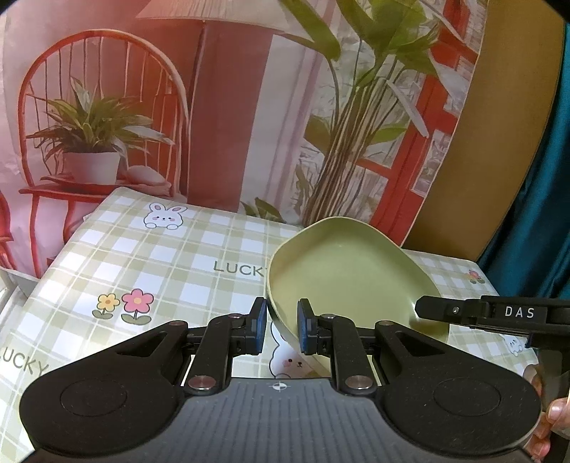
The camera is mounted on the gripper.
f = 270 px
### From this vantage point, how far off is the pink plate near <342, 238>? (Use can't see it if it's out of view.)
can't see it

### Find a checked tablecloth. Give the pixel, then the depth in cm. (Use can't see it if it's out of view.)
<160, 264>, 35.9 cm

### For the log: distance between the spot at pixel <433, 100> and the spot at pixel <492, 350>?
The distance is about 49.4 cm.

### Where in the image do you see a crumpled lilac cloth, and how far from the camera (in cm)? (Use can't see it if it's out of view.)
can't see it

